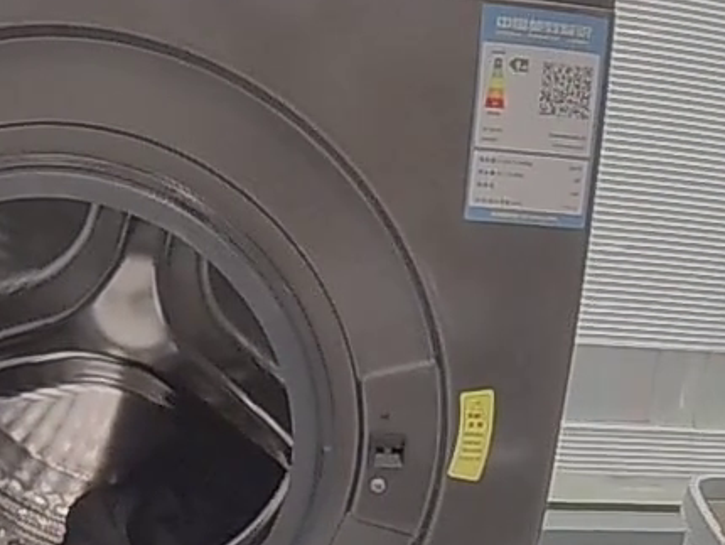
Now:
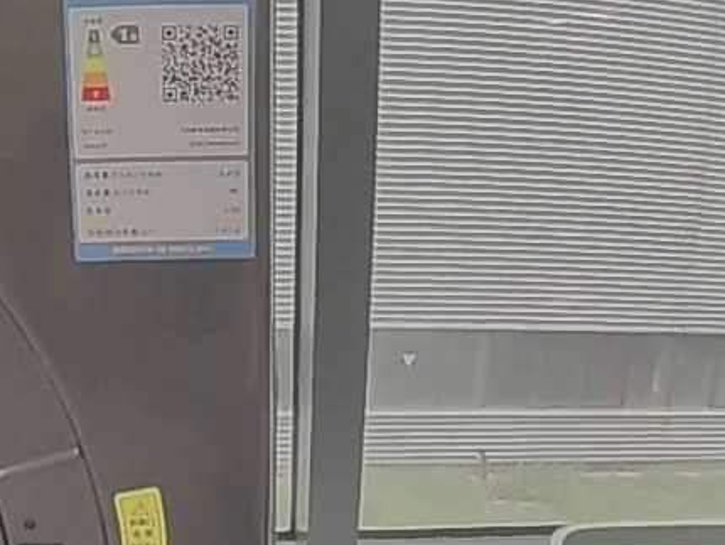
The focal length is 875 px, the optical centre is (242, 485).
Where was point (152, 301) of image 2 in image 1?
[510, 254]
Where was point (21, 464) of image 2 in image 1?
[387, 369]
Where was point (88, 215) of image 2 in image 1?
[478, 187]
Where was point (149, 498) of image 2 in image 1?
[485, 397]
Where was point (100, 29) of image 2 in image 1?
[502, 58]
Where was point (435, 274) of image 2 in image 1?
hidden
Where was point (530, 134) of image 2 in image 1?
[639, 151]
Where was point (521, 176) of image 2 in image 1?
[629, 188]
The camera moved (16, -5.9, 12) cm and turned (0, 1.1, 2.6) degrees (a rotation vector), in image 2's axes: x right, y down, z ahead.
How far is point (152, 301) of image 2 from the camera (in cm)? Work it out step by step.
Same point in image 1: (510, 254)
Lens distortion: too large to triangulate
Depth by eye ≈ 32.1 cm
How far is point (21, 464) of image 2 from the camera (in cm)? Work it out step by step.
Same point in image 1: (387, 369)
Lens distortion: small
Corrected for the turn = (387, 369) rotated by (0, -1.1, -2.6) degrees = (364, 363)
Disparity in x = 364 - 21 = 343 px
Pixels from centre = 364 - 242 = 122 px
Depth = (focal length · move right - pixels from centre · move ahead) / disparity = (875 · 16 - 122 · 12) / 343 = (14000 - 1464) / 343 = 12536 / 343 = 36.5 cm
